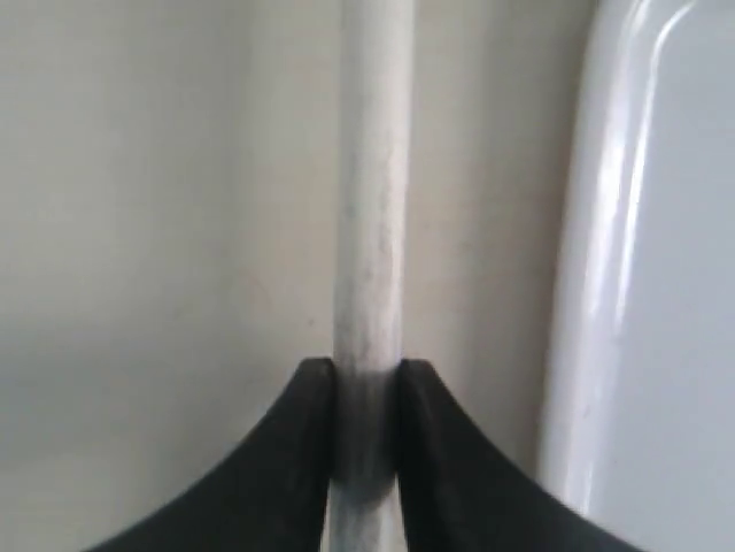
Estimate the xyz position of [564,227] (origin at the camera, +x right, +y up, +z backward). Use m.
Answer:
(0.046, 0.005, -0.132)

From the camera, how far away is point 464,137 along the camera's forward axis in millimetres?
133

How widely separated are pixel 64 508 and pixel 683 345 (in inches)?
6.38

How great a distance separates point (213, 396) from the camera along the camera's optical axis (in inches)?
5.61

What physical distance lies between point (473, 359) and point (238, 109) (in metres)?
0.083

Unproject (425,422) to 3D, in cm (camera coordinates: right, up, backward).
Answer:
(1.0, -2.7, -9.0)

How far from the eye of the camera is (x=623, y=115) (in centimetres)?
12.7

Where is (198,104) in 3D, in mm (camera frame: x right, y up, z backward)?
(-39, 34, -132)

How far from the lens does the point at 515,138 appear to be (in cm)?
13.2

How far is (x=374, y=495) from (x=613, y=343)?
70 millimetres

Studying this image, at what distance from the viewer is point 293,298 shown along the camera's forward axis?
0.455 ft

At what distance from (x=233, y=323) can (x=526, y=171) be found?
0.262 ft

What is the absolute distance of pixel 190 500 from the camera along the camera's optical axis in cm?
6.8

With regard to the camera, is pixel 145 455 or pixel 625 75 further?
pixel 145 455

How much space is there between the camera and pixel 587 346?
137 millimetres

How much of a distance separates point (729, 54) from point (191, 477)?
0.163m

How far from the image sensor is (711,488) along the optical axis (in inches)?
5.73

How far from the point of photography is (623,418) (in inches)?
5.61

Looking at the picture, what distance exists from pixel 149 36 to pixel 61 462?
0.108 metres
